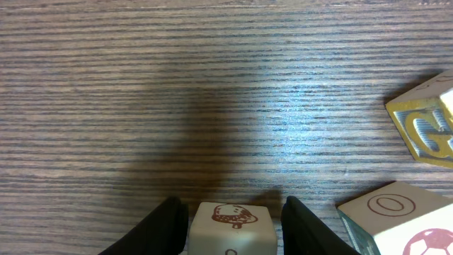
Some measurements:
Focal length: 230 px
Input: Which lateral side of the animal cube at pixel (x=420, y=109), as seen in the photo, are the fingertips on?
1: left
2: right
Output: 1: left
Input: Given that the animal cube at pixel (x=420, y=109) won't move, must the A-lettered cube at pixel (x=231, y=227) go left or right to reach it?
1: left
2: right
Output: 2: right
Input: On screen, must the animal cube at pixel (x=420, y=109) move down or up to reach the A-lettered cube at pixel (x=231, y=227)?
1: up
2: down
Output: 2: down
